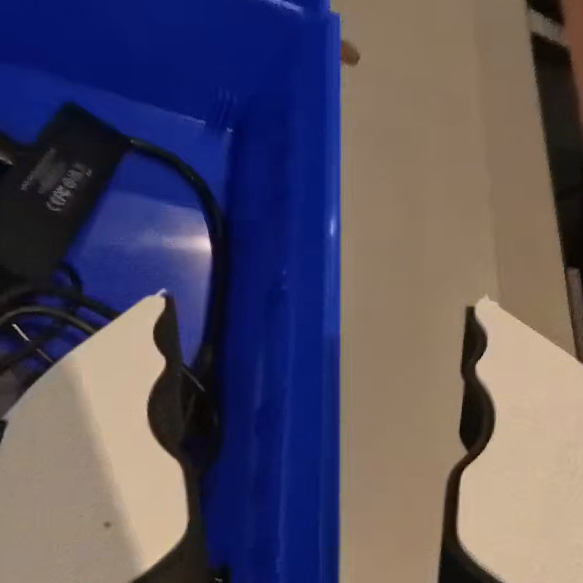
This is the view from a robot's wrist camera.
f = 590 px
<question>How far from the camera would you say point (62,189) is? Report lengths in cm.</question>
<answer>The depth is 24.2 cm.</answer>
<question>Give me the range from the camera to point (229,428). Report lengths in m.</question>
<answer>Approximately 0.225 m.</answer>
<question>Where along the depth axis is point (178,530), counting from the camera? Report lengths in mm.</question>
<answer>70 mm from the camera.</answer>
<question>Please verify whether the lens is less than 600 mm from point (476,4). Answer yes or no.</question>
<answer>yes</answer>
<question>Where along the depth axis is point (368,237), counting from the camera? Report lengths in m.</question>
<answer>That's 0.330 m.</answer>
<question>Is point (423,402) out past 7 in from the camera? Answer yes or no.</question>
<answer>yes</answer>
